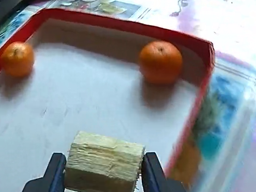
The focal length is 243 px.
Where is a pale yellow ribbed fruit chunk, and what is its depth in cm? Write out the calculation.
Pixel: (103, 170)
Edges: (67, 158), (138, 174)
Size in the image = sqrt((138 - 67)^2 + (174 - 158)^2) = 73 px
Physical size ≈ 3.3 cm
Distance = focal length * physical size / size in the image = 243 * 3.3 / 73 = 11.0 cm
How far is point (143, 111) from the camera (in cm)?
19.4
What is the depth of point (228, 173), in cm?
15.3
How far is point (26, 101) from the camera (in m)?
0.230
